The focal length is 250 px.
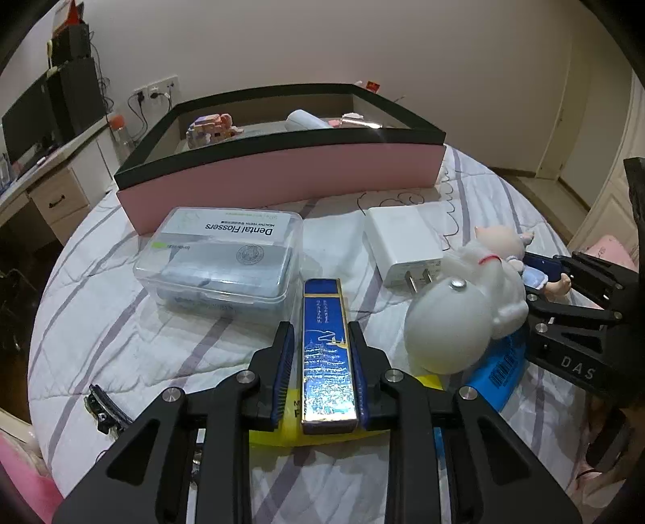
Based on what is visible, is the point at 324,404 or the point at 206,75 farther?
the point at 206,75

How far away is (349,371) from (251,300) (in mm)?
53

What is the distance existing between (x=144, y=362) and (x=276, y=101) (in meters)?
0.36

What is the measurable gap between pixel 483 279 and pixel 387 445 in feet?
0.28

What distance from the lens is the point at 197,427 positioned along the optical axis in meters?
0.06

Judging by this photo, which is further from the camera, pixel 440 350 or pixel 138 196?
pixel 138 196

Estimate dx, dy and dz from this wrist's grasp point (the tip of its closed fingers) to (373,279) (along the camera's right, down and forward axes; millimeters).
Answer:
(34, -26, 14)

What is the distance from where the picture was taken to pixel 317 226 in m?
0.17

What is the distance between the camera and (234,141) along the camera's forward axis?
145 mm

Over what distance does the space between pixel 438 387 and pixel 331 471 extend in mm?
60

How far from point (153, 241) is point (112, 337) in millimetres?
66

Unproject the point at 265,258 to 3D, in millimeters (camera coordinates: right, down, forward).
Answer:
(-24, -3, 118)

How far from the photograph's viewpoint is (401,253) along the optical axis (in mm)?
135

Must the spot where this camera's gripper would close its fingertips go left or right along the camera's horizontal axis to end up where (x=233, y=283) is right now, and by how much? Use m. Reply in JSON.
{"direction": "left", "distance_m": 0.039}

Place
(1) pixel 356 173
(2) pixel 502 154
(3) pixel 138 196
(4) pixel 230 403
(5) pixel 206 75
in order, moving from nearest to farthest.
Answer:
(4) pixel 230 403, (3) pixel 138 196, (1) pixel 356 173, (5) pixel 206 75, (2) pixel 502 154

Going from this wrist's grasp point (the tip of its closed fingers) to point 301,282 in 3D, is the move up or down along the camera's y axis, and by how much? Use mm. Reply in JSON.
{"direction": "up", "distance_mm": 25}

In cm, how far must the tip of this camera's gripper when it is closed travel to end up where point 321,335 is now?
2.9

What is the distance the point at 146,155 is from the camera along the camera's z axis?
180 mm

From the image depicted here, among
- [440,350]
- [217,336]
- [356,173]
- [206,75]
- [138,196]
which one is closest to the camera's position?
[440,350]

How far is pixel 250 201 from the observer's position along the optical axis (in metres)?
0.18

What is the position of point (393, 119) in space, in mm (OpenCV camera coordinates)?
(90, -169, 244)

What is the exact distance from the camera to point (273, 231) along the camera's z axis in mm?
125

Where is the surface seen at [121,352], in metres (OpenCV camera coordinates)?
(-0.112, 0.050, 0.103)

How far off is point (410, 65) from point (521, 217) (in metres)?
1.44

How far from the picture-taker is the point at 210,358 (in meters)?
0.11

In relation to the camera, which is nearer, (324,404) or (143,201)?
(324,404)

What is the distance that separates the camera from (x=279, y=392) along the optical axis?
74 mm
